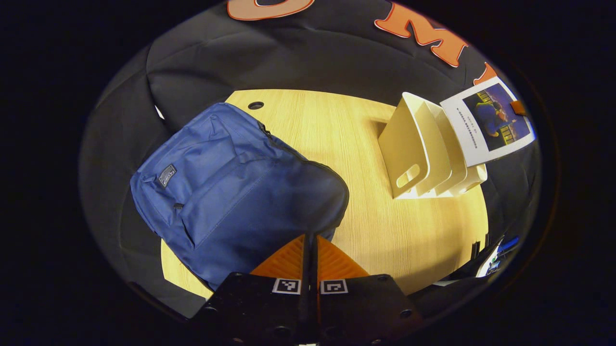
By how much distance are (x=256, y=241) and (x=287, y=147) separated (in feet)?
0.678

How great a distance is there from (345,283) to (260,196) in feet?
0.695

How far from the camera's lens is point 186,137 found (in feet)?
0.775

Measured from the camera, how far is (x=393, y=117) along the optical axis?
331mm

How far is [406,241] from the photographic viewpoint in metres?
0.270

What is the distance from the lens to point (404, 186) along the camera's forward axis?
0.283 m

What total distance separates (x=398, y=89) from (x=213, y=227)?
785 millimetres

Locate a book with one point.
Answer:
[488,122]

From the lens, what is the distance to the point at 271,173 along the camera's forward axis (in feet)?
0.886

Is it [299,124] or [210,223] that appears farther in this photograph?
[299,124]

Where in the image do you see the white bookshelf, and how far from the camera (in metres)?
[423, 154], 0.225 metres

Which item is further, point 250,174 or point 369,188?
point 369,188

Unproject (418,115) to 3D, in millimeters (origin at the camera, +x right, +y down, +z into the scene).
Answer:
(310, -196, 313)

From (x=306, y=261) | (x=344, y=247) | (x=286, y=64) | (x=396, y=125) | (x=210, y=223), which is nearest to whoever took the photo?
(x=306, y=261)

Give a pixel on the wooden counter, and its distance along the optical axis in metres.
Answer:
[337,140], 0.408 metres

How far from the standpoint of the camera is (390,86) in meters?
0.458

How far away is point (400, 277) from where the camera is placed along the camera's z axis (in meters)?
0.223

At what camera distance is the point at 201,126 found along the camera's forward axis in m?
0.255

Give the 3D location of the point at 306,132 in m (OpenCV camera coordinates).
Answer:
(-0.002, -0.139, 0.413)

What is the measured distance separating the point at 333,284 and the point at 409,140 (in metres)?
0.332

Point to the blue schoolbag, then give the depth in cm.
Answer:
(231,187), 23.6 cm
